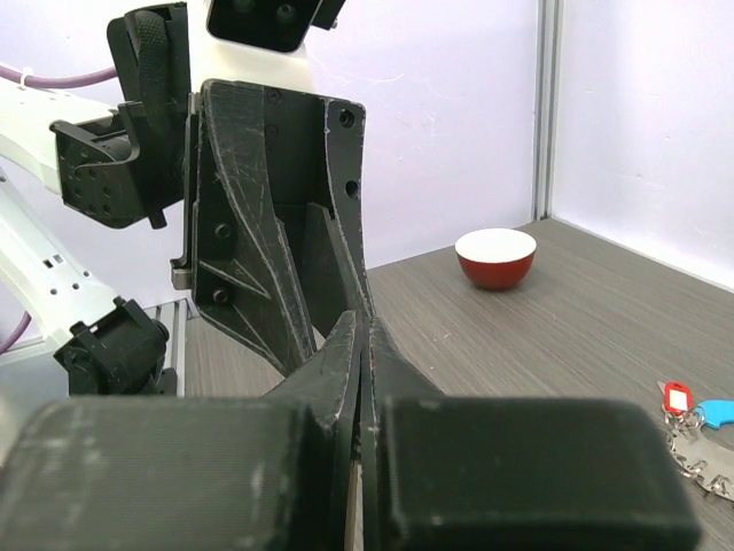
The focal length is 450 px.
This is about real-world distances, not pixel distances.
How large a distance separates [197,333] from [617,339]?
57.2cm

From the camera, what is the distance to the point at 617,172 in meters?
0.750

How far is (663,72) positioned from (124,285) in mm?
880

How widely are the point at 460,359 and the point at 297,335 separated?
0.415m

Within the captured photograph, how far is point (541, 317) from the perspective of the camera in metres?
0.598

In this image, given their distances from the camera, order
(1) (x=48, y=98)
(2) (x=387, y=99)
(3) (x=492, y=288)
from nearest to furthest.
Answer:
(1) (x=48, y=98)
(3) (x=492, y=288)
(2) (x=387, y=99)

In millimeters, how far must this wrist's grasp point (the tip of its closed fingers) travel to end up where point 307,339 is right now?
21

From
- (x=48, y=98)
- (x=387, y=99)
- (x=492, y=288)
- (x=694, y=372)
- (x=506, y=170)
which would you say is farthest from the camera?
(x=506, y=170)

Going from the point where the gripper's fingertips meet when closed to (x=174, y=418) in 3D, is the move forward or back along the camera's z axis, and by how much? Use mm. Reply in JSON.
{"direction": "back", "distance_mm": 116}

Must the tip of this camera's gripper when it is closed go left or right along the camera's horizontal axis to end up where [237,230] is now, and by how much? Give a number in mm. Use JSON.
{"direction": "left", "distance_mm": 54}

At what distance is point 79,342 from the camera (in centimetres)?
39.9

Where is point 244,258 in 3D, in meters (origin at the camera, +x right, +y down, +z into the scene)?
(-0.052, -0.007, 0.189)

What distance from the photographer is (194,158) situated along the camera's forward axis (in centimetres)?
19.3

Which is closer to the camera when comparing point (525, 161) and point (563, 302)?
point (563, 302)

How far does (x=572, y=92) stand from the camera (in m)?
0.796

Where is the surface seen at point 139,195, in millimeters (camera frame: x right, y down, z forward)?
(-140, -48, 272)

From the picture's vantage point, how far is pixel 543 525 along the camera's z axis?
0.029 meters

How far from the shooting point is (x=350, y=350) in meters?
0.110

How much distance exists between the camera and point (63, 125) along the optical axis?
288 millimetres

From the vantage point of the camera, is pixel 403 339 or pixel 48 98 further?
pixel 403 339

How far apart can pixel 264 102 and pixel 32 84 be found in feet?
0.839

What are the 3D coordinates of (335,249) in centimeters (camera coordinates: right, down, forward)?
(-1.4, -1.1, 18.7)

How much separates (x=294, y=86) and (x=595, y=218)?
762 mm

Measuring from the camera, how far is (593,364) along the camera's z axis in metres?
0.503

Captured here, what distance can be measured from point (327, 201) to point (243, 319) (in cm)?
6.2

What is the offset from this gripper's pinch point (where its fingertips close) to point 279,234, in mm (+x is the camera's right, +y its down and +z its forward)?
(-32, -33, 24)

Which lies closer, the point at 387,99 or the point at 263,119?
the point at 263,119
